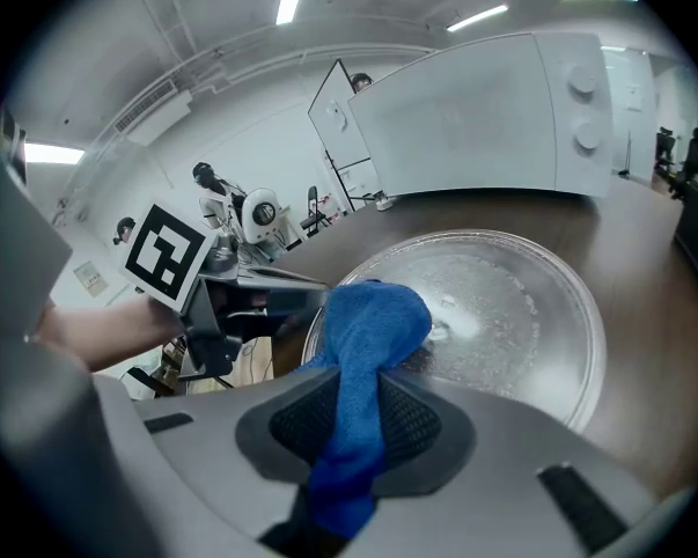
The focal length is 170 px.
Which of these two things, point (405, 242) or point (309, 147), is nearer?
point (405, 242)

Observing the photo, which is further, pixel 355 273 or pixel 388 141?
pixel 388 141

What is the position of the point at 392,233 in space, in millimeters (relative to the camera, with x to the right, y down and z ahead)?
(75, -79, 288)

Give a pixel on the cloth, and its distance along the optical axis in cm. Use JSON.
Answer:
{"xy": [367, 333], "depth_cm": 10.0}

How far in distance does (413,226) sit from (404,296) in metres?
0.20

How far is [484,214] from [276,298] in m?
0.30

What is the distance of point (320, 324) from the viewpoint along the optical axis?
180mm

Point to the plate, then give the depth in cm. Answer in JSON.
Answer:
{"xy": [506, 305], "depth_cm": 10.6}

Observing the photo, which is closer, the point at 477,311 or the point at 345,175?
the point at 477,311

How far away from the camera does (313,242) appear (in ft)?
1.43

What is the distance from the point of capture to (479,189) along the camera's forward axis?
27.0 cm

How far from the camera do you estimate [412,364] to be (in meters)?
0.12

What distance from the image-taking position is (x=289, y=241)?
300.0 centimetres

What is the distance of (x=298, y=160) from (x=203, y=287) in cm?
317.1

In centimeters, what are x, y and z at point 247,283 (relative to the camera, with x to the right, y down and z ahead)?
(-8.7, 0.3, 13.8)

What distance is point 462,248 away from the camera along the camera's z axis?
0.566ft

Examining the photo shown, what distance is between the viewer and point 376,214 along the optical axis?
1.289 feet

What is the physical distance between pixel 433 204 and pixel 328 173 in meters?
2.98

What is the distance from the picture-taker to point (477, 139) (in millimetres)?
193
